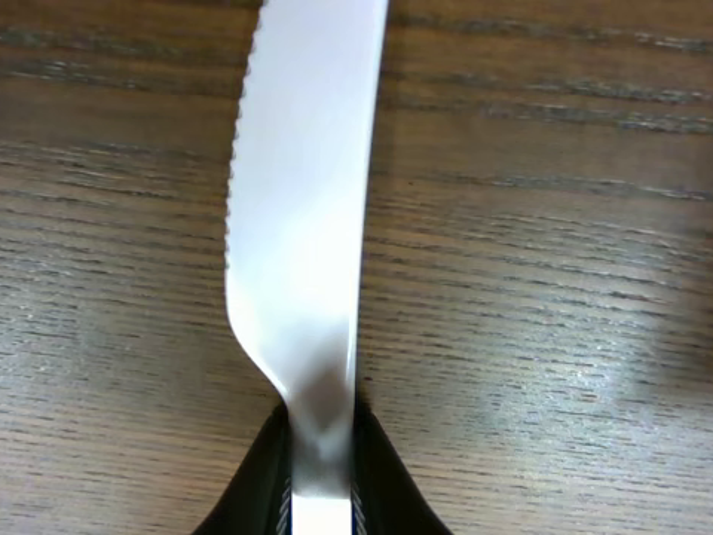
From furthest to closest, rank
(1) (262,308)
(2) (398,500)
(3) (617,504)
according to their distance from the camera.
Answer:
1. (3) (617,504)
2. (1) (262,308)
3. (2) (398,500)

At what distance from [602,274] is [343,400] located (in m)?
0.050

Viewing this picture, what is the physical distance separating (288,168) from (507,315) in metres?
0.046

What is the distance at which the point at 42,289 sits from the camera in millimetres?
81

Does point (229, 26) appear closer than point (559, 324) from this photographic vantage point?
Yes

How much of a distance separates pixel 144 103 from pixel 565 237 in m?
0.069

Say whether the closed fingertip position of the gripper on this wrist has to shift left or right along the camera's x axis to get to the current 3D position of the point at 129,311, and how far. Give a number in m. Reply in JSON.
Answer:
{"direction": "left", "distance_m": 0.033}

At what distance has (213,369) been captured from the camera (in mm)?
89

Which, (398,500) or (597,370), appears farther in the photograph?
(597,370)

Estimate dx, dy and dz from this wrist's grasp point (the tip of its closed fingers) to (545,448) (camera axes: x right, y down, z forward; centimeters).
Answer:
(4.5, 0.3, 0.5)

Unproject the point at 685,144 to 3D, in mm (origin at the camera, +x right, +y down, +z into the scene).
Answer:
(49, -18, 75)

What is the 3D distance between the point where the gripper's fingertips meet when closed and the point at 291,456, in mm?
7

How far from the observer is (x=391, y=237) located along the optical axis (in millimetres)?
79

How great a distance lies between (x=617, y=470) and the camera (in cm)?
10.3

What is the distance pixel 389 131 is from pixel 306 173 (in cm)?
1.4

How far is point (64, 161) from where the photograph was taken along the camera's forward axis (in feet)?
0.235

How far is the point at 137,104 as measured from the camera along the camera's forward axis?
0.226 ft

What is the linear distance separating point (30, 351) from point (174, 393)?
2.8 cm

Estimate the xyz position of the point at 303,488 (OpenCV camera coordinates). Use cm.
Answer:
(-1.0, 4.3, 9.4)

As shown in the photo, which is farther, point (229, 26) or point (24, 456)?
point (24, 456)

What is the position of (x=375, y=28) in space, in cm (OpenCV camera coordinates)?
(0.2, -3.3, 6.6)

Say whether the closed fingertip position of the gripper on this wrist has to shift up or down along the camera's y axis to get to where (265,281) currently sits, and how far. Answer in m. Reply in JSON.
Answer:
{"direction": "up", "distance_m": 0.032}

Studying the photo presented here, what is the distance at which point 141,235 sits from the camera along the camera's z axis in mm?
77

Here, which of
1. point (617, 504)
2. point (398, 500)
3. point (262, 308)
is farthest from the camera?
point (617, 504)

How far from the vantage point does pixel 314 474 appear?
0.093 metres

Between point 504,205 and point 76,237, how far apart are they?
2.75 inches

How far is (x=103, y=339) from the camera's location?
0.280 ft
